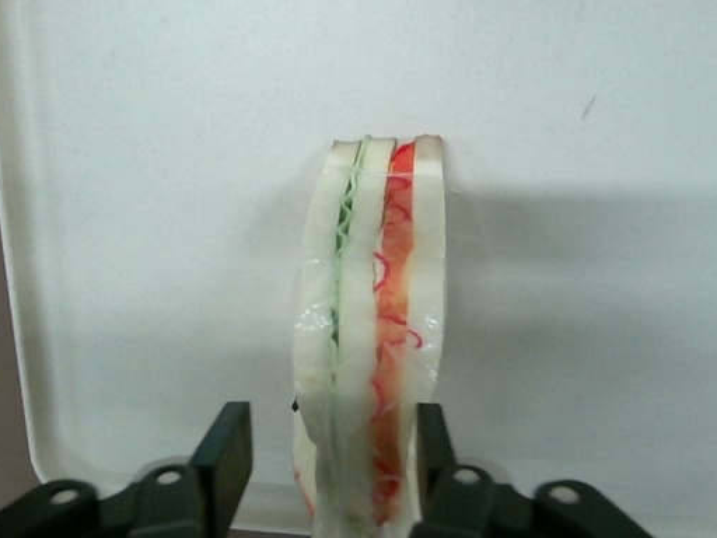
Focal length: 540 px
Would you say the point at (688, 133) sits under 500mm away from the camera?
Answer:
Yes.
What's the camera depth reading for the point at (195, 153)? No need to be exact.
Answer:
229mm.
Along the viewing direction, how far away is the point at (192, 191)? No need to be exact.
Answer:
234mm.
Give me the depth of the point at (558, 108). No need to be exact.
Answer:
213mm.
